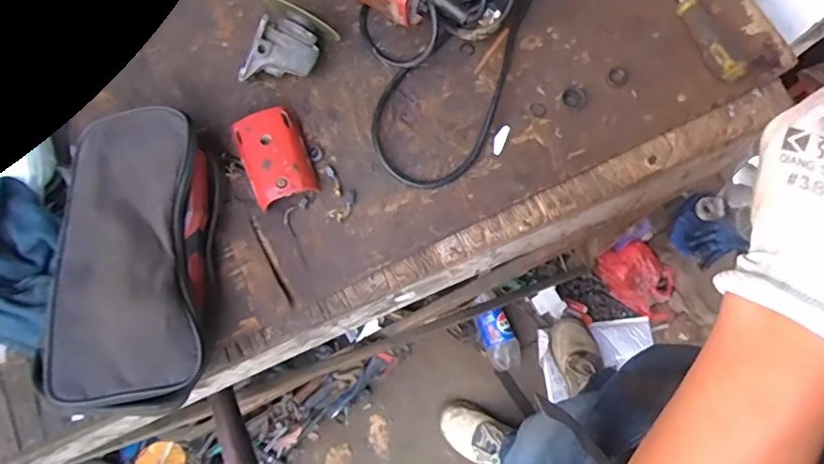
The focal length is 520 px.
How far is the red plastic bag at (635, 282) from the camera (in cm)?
129.8
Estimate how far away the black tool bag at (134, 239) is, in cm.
44.0
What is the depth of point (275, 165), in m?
0.474
